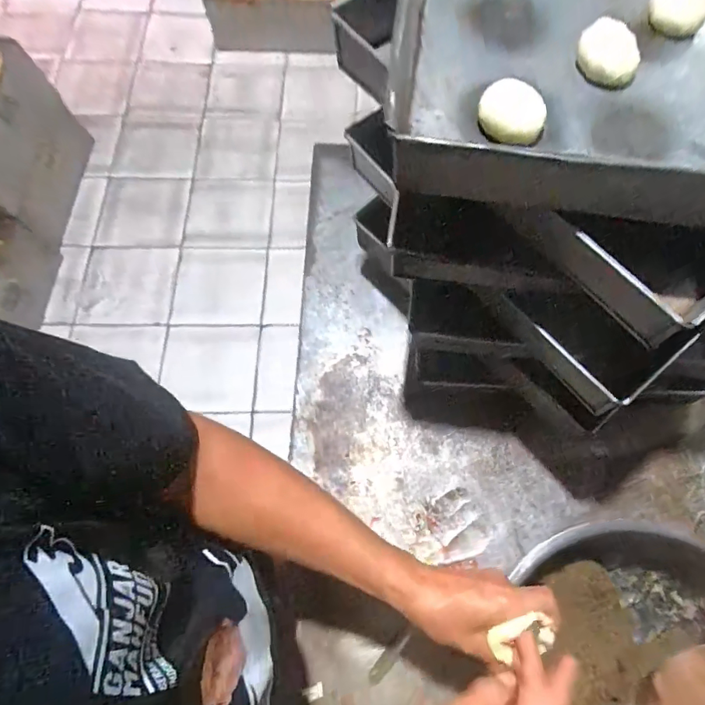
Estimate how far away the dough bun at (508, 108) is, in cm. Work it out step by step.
Endpoints: (477, 112), (547, 112)
Physical span ≈ 6.1 cm
Span in pixels = 547 - 477 = 70 px
Focal length ≈ 460 px
Depth = focal length * physical span / span in pixels = 460 * 6.1 / 70 = 40.1 cm
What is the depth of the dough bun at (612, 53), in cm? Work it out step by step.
Endpoints: (608, 16), (608, 89)
Physical span ≈ 6.9 cm
Span in pixels = 89 - 16 = 73 px
Depth = focal length * physical span / span in pixels = 460 * 6.9 / 73 = 43.5 cm
